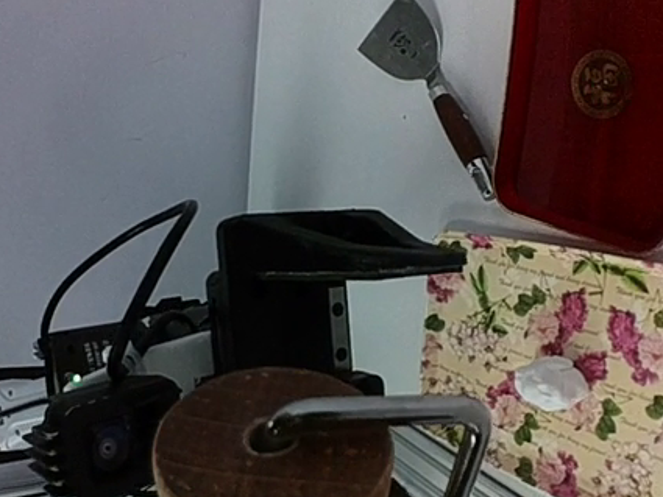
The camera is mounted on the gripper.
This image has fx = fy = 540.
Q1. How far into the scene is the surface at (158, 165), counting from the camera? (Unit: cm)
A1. 77.7 centimetres from the camera.

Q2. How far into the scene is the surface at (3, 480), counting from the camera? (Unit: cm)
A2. 72.0 centimetres from the camera.

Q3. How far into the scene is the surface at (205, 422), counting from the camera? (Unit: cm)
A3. 6.9 centimetres from the camera.

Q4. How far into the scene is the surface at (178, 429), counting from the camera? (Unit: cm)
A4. 6.7 centimetres from the camera.

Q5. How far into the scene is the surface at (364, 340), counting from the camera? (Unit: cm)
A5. 64.4 centimetres from the camera.

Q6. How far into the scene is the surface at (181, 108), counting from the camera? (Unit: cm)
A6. 77.6 centimetres from the camera.

